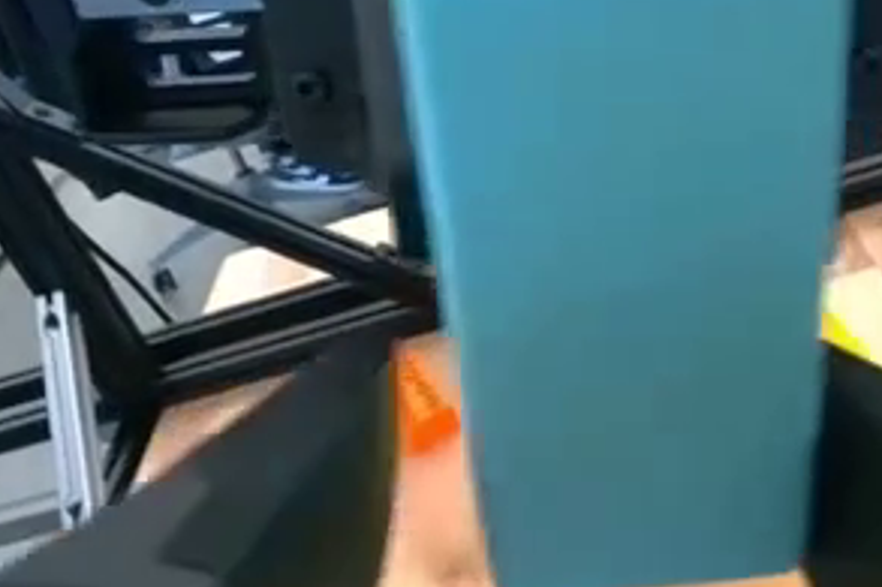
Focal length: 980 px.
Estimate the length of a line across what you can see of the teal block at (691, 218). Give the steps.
Real span ≈ 3.0 cm
Edges: (435, 246), (834, 204)
Span in pixels = sqrt((834 - 435)^2 + (246 - 204)^2) = 401 px
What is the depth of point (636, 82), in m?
0.07
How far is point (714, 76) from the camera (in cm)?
6.9
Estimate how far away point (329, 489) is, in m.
0.08
